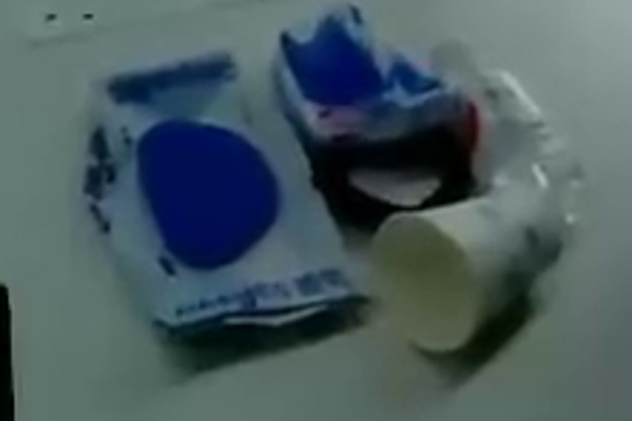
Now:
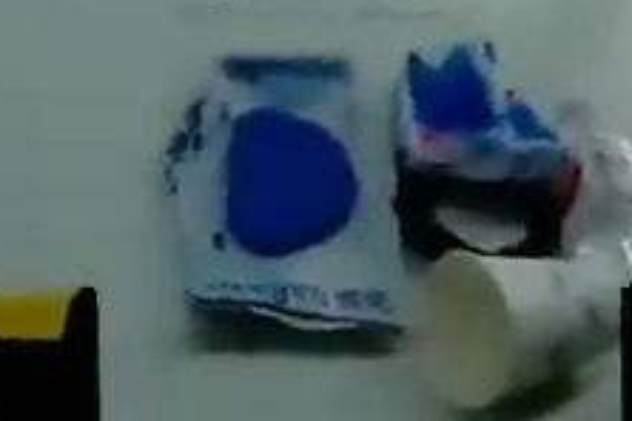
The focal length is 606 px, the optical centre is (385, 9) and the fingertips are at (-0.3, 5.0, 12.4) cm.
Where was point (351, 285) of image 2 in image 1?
[304, 270]
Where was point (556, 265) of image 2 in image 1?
[483, 203]
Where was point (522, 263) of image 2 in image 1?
[453, 209]
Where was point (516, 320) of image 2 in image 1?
[471, 261]
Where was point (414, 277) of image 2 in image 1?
[357, 248]
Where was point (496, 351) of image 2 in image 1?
[459, 294]
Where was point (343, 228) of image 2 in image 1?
[276, 220]
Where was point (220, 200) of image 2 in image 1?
[153, 225]
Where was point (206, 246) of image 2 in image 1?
[157, 273]
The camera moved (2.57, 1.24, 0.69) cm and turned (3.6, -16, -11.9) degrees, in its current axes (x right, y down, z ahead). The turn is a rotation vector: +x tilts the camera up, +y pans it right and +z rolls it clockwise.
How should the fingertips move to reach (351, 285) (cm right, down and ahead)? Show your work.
Match in image 1: (304, 270)
Lens distortion: too large to triangulate
Estimated depth ≈ 27.3 cm
Right of the camera ≈ -1.6 cm
Down from the camera ≈ 13.4 cm
Offset = (right, down, depth) - fingertips = (-1.6, 13.4, 27.3) - (-0.3, 5.0, 12.4) = (-1.3, 8.4, 14.9) cm
Between the fingers? no
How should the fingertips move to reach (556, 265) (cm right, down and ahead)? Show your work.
Match in image 1: (483, 203)
Lens distortion: too large to triangulate
Estimated depth ≈ 24.4 cm
Right of the camera ≈ 7.6 cm
Down from the camera ≈ 11.3 cm
Offset = (right, down, depth) - fingertips = (7.6, 11.3, 24.4) - (-0.3, 5.0, 12.4) = (7.9, 6.3, 12.0) cm
Between the fingers? no
